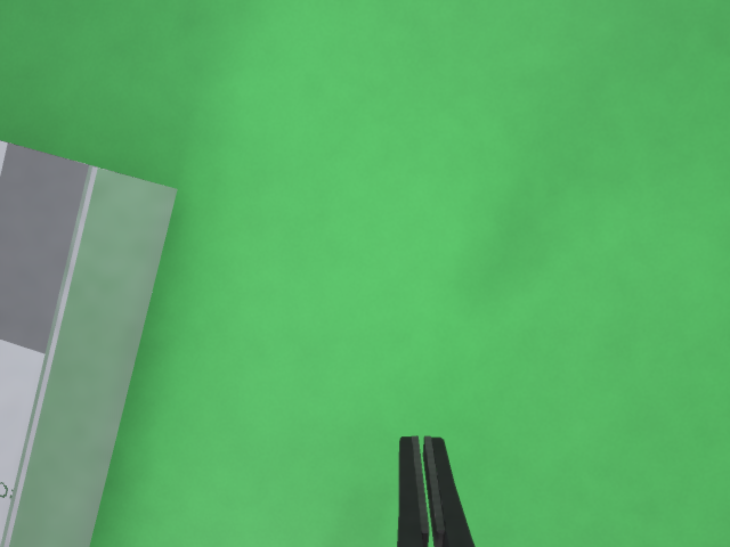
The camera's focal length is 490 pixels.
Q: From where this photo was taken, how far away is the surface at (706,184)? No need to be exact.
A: 103 mm.
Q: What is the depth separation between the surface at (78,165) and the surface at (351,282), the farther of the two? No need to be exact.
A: 25 mm.
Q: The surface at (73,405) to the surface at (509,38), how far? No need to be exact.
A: 120 mm.
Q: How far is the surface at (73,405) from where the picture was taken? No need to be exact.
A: 101 mm.
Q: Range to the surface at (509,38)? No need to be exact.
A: 107 mm.
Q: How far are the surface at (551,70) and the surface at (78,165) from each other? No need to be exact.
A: 96 mm.
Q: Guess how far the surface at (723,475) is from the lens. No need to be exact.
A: 104 mm.
